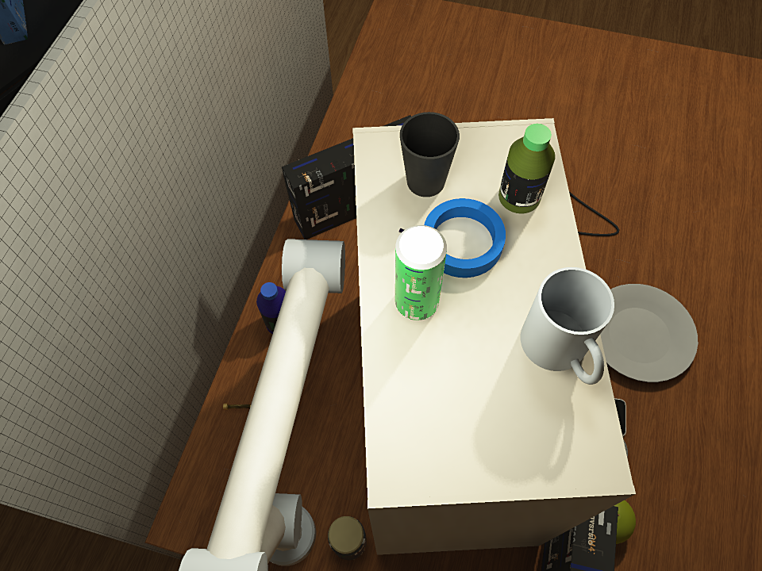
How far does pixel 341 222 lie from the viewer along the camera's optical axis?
1440 mm

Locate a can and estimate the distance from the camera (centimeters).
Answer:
(419, 271), 67.3 centimeters

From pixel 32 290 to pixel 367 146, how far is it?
1.741 ft

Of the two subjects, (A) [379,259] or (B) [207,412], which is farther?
(B) [207,412]

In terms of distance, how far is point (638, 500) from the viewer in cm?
117.5

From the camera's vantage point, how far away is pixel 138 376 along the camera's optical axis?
4.435ft

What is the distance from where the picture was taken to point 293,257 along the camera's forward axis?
37.13 inches

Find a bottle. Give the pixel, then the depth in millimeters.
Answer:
(527,170), 775 millimeters

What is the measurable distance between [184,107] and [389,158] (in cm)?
56.2

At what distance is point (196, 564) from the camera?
0.712m

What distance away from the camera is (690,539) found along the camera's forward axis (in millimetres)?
1143

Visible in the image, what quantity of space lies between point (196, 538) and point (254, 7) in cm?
110.1

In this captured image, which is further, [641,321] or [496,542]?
[641,321]

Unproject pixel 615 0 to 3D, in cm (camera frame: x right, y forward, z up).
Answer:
(102.2, 288.3, 124.4)

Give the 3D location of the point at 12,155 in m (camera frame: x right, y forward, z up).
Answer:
(-0.478, 0.858, 0.169)

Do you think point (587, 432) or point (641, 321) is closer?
point (587, 432)

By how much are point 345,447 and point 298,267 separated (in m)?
0.434

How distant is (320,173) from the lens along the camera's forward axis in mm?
1275

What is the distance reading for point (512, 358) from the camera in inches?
30.01
